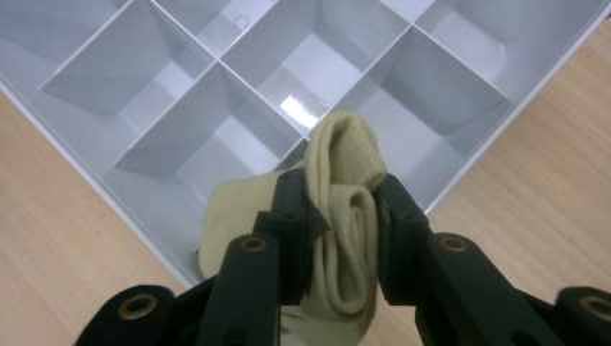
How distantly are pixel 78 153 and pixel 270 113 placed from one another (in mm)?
91

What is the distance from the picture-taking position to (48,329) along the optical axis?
0.205m

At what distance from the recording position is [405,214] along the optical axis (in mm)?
77

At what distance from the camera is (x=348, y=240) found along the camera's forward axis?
0.269ft

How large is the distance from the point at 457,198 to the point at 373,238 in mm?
138

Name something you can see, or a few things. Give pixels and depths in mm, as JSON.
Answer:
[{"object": "rolled sock", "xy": [345, 238], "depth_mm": 82}]

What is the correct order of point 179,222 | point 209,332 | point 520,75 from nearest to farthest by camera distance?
1. point 209,332
2. point 179,222
3. point 520,75

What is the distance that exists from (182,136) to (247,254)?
0.458ft

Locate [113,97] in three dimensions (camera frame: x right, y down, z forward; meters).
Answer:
(-0.127, -0.050, 0.206)

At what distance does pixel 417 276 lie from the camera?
7.5cm

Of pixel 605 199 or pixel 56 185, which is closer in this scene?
pixel 605 199

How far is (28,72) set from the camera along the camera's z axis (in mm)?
174

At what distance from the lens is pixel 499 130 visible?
0.123 metres

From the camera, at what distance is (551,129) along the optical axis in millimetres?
201

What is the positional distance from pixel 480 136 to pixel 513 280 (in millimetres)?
106

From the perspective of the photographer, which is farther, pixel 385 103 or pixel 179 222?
pixel 385 103

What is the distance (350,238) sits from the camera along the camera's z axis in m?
0.083

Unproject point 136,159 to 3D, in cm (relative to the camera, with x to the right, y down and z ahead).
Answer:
(-9.0, -0.7, 16.6)
